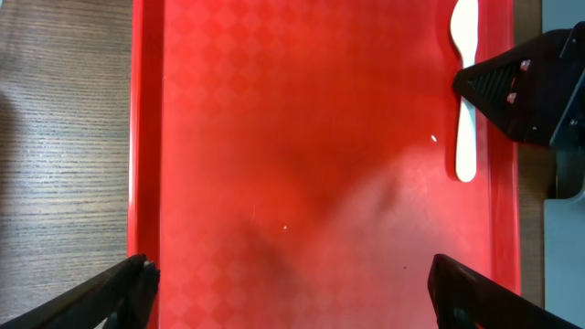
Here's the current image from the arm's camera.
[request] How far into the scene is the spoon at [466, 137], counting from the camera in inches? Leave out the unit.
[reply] 9.7
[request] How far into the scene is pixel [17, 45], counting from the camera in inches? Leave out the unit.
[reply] 6.5
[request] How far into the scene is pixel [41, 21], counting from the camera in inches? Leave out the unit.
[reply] 6.6
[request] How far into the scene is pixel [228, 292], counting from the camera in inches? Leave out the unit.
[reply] 7.5
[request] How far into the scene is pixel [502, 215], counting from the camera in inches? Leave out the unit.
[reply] 10.1
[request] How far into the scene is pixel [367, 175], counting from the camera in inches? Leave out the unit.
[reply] 8.8
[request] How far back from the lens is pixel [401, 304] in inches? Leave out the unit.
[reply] 9.0
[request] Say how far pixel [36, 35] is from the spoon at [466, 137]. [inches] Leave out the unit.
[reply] 12.0
